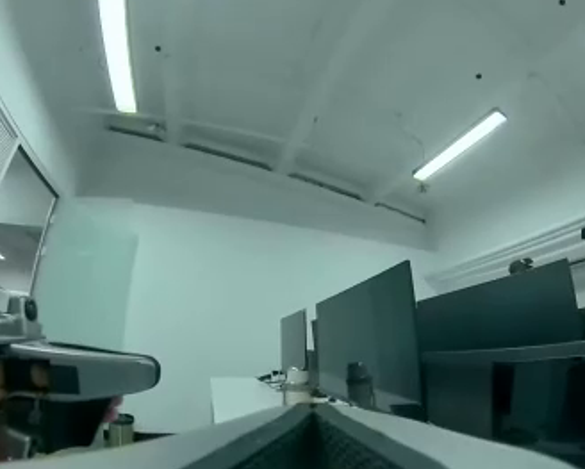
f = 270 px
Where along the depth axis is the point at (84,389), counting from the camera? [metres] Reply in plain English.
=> In this image, the depth of the point at (84,389) is roughly 0.117 m.
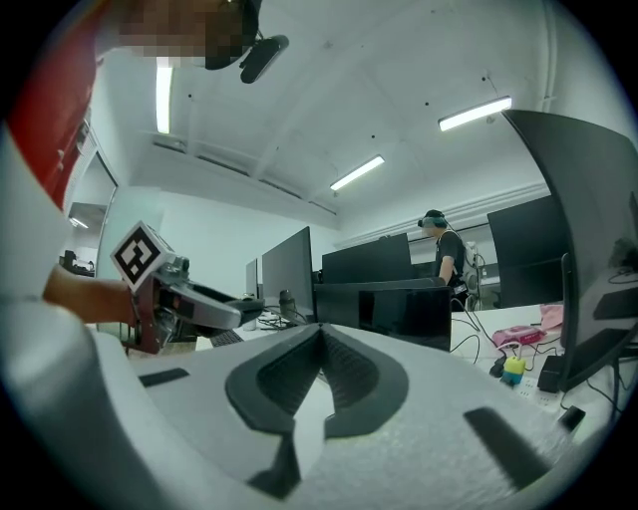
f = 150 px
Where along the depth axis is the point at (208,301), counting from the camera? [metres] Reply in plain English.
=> In this image, the depth of the point at (208,301) is roughly 0.141 m.
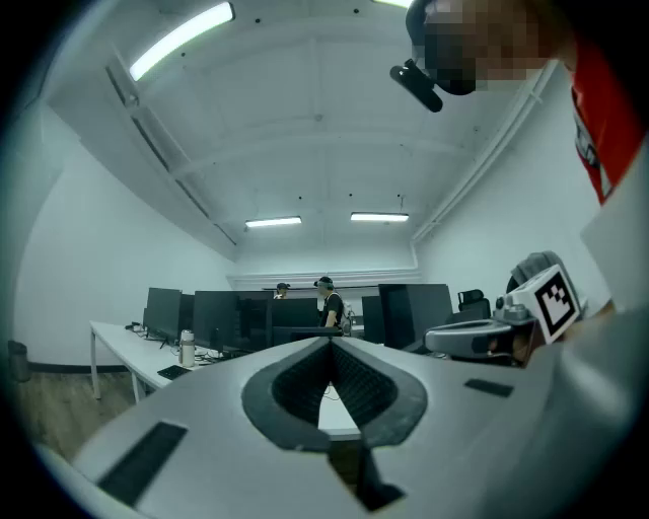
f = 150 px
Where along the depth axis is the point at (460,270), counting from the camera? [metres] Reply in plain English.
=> In this image, the depth of the point at (460,270) is roughly 2.185 m.
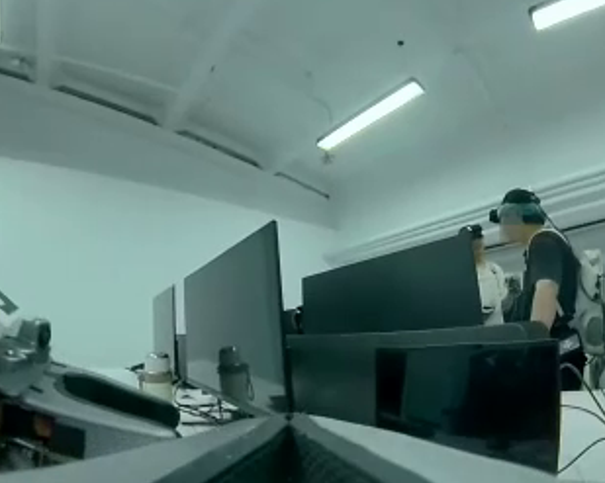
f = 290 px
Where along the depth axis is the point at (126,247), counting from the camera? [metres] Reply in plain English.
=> In this image, the depth of the point at (126,247) is roughly 2.768 m.
